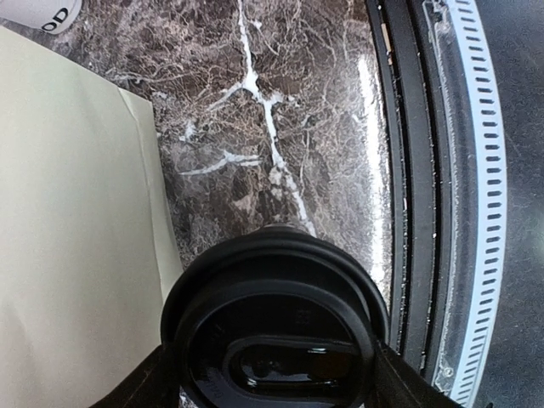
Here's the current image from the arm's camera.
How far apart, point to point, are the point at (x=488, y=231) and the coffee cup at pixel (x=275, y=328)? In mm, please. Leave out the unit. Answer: 249
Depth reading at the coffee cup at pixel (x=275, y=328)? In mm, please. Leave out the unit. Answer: 86
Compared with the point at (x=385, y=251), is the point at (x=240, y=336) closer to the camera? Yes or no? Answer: yes
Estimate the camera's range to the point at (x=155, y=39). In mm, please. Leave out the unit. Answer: 239
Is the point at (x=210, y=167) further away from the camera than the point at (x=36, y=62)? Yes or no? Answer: yes
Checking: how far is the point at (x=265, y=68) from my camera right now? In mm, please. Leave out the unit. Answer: 232
